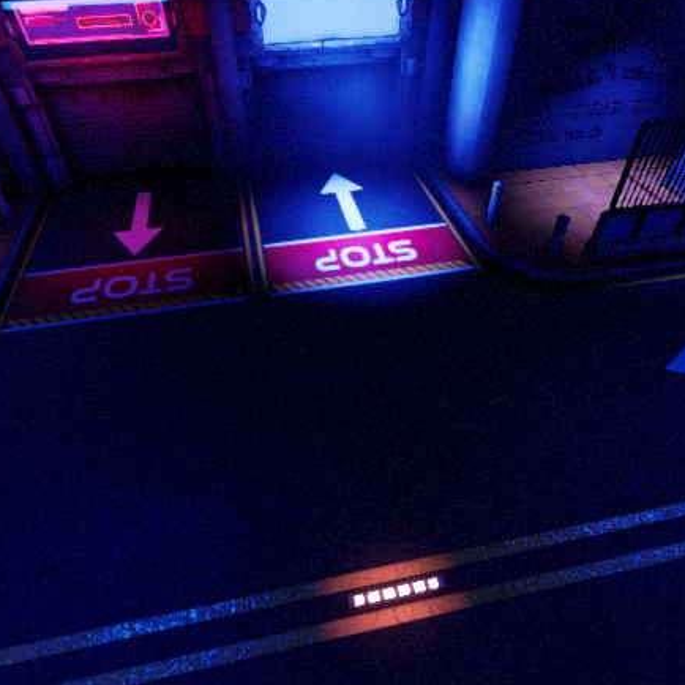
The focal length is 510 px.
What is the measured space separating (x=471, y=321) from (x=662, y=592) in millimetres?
5039

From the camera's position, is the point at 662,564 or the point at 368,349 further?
the point at 368,349

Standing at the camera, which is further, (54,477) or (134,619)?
(54,477)

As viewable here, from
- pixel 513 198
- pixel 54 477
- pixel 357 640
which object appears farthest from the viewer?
pixel 513 198

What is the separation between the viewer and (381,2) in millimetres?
11348

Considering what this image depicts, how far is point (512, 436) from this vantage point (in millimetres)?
7771

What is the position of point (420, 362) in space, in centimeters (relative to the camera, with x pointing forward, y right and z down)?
(887, 137, 33)

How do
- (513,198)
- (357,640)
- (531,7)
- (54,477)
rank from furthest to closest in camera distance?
(513,198), (531,7), (54,477), (357,640)

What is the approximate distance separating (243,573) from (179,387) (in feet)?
11.1

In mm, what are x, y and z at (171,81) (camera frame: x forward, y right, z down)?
(12530, -4312, -6591)

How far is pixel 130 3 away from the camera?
1038 centimetres

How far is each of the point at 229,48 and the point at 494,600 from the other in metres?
12.1

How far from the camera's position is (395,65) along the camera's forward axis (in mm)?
13370

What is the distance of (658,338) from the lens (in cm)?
925

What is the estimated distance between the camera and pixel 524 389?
8.42 meters

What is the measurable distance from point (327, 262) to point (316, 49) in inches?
217

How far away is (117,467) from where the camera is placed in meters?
7.41

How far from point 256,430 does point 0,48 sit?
34.1 ft

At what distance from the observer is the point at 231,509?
695 centimetres

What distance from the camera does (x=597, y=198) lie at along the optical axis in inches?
492

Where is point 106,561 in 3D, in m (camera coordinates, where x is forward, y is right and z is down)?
(6.46, -3.00, 2.77)

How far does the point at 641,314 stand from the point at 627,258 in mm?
1623

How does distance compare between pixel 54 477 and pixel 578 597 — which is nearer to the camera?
pixel 578 597
